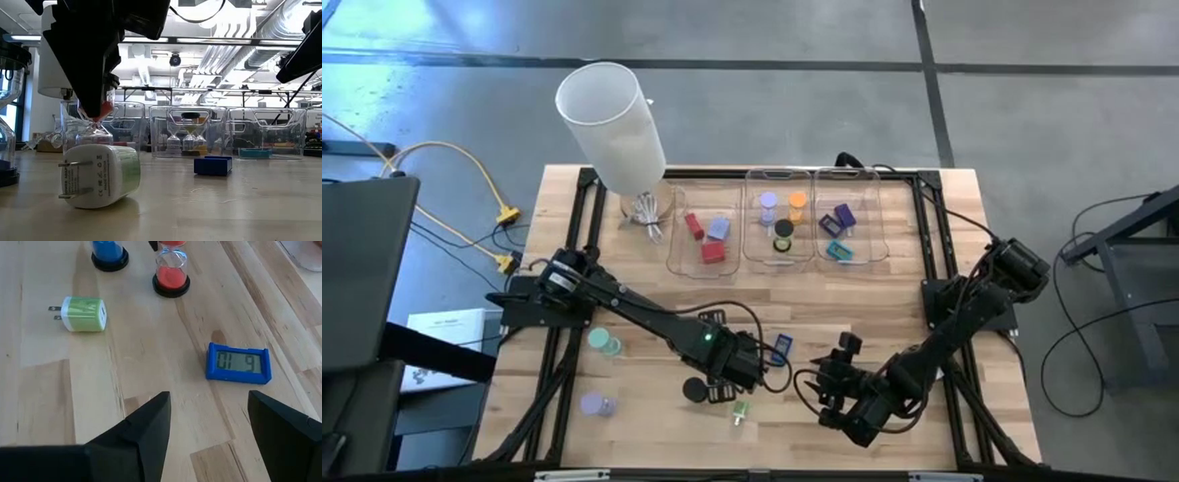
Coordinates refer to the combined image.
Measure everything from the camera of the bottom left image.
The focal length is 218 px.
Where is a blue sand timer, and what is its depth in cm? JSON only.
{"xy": [110, 254], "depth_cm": 26.2}
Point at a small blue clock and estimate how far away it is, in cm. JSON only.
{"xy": [238, 364], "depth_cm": 21.6}
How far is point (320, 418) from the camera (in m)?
0.21
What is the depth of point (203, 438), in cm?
19.2
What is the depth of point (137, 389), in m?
0.21
